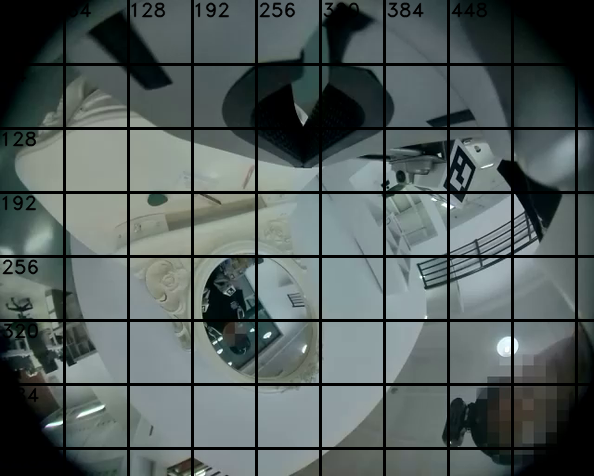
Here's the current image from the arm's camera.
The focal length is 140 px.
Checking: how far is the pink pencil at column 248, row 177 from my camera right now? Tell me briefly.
Approximately 44.4cm.

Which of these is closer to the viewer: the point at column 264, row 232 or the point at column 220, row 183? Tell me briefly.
The point at column 220, row 183, I think.

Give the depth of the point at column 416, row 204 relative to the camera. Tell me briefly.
The camera is 306.5cm from the point at column 416, row 204.

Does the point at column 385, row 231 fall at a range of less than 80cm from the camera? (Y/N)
N

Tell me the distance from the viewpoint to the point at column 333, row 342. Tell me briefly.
Looks like 70.3cm.

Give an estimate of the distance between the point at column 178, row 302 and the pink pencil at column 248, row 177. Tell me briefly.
roughly 48.3cm

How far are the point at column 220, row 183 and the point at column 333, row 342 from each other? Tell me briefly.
roughly 96.4cm

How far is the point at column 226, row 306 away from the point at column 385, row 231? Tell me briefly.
~132.4cm

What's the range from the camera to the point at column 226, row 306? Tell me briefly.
Roughly 47.3cm from the viewpoint.

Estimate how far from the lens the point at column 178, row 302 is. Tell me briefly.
It's 35.2cm away.

